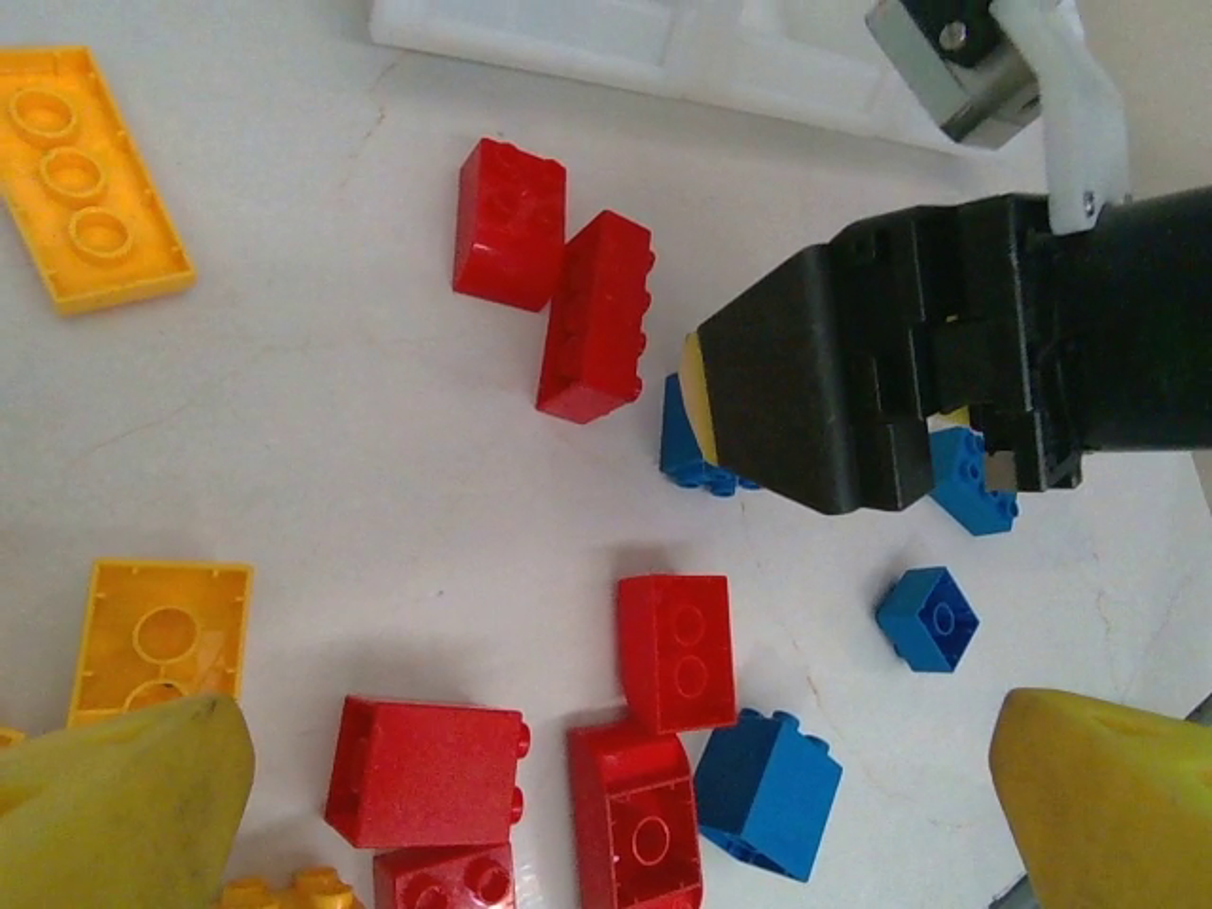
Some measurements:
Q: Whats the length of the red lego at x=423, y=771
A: about 4.7 cm
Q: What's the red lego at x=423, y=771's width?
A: about 3.1 cm
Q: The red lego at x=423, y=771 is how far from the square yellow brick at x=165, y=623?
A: about 6.7 cm
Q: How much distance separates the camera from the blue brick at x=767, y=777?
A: about 23.0 cm
